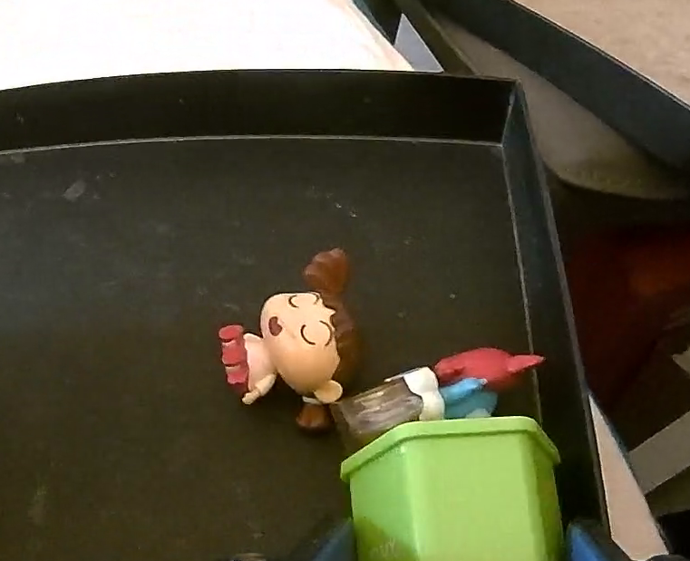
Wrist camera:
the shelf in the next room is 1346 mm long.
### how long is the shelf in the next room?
1346 mm

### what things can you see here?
a doll figurine, a green container, small colourful toys and a black tray

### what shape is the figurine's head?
rounded

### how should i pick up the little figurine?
grip it gently around the head

### In this picture, how far from the camera is the brown-haired doll at 296,351 in inches? Use a full sentence.
From where the picture was taken, the brown-haired doll at 296,351 is about 7.3 inches away.

